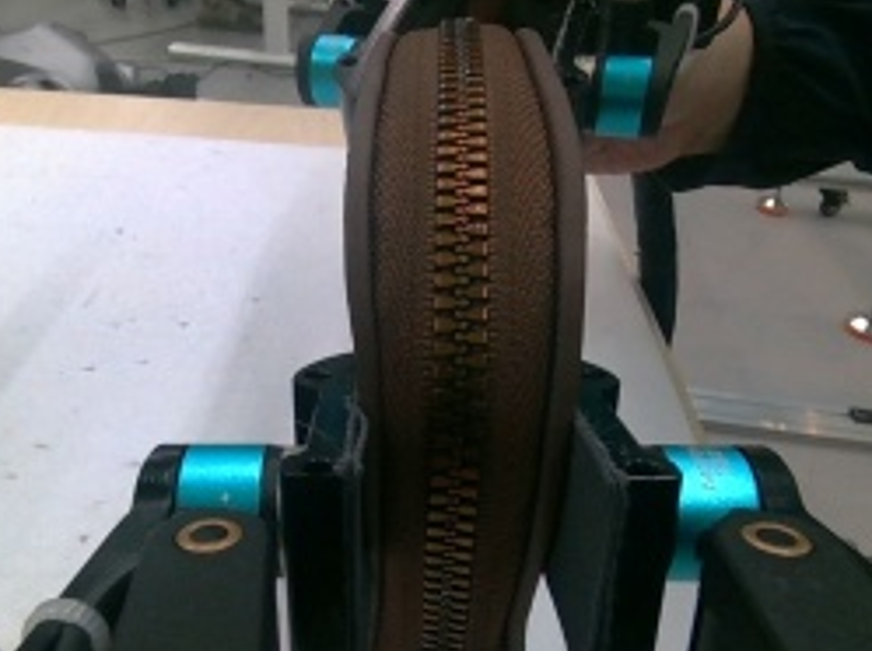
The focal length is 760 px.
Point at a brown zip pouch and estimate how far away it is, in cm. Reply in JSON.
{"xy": [467, 208], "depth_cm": 8.5}
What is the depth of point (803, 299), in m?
1.592
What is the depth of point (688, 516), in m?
0.083
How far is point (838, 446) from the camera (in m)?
1.233
